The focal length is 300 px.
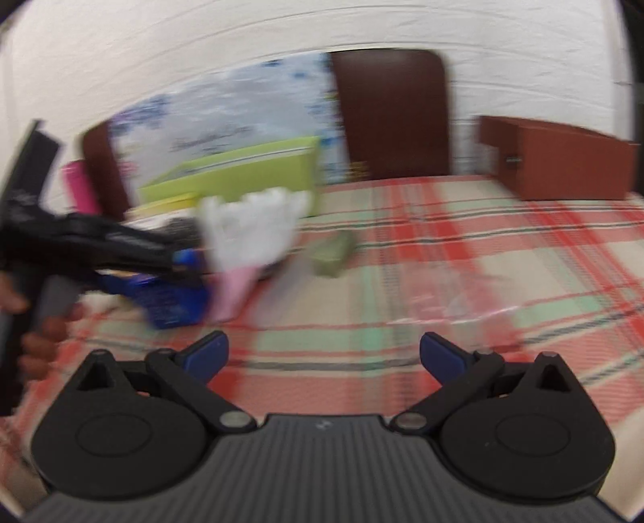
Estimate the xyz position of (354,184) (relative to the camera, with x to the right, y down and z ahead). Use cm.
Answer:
(5.6, -13.0, 50.6)

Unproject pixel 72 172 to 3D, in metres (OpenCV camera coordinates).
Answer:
(-0.598, -0.210, 0.506)

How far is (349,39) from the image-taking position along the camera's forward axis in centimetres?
43.0

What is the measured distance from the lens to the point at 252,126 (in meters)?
0.506

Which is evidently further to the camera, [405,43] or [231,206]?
[405,43]

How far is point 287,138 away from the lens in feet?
1.684

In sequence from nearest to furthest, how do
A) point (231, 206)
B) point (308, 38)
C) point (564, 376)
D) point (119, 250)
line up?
point (564, 376)
point (119, 250)
point (231, 206)
point (308, 38)

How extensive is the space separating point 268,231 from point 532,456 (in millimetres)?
274

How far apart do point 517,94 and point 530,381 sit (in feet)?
2.020

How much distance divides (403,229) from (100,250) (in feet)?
1.034

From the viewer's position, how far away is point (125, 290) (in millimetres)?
245

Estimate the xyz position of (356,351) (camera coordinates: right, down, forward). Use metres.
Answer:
(0.025, 0.067, 0.211)

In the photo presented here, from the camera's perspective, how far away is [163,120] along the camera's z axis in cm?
50.3

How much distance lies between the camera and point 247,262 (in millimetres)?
253

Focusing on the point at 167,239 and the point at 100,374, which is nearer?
the point at 100,374

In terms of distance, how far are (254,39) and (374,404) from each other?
59.3 centimetres

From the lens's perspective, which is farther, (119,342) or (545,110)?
(545,110)

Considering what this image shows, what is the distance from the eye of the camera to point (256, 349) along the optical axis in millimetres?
225

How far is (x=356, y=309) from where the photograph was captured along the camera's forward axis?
0.251 m

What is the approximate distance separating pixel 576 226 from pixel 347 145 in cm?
40.5

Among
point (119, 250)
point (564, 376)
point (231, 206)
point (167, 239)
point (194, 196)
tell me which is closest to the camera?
point (564, 376)

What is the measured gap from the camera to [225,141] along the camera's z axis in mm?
523

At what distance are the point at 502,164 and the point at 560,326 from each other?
31.6cm
